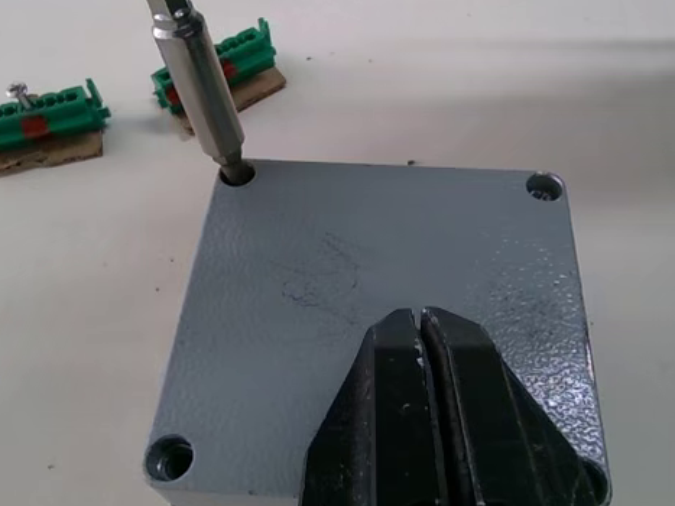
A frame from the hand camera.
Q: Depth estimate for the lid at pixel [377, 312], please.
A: roughly 0.11 m
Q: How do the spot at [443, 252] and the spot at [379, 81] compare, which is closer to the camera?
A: the spot at [443, 252]
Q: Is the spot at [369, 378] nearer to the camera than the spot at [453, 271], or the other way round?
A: the spot at [369, 378]
